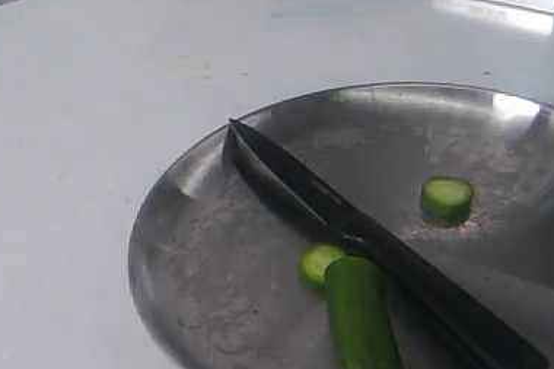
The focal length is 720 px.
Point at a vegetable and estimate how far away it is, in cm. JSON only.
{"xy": [366, 330], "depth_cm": 28.0}
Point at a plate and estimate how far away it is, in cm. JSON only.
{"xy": [209, 290], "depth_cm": 32.8}
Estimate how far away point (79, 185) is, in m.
0.414
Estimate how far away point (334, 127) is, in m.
0.420
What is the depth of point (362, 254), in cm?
32.8
